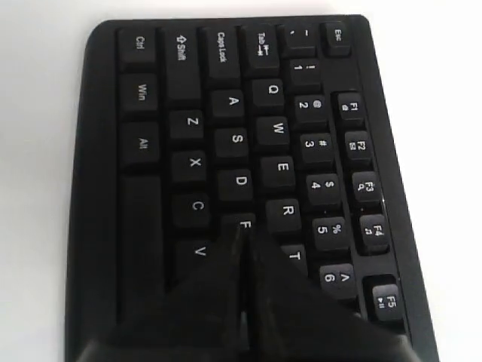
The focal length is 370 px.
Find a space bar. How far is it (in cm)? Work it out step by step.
Pixel: (141, 260)
Opposite edges: (120, 248), (163, 248)
Apparent span = 163 − 120 = 43 px
Physical span ≈ 1.7 cm
Depth = focal length × physical span ÷ apparent span = 370 × 1.7 ÷ 43 = 14.6 cm
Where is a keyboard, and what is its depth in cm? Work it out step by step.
Pixel: (218, 122)
Opposite edges: (72, 188), (402, 188)
Apparent span = 402 − 72 = 330 px
Physical span ≈ 14.3 cm
Depth = focal length × physical span ÷ apparent span = 370 × 14.3 ÷ 330 = 16.0 cm
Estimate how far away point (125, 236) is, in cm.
14.8
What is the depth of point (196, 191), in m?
0.16
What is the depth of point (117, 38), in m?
0.17
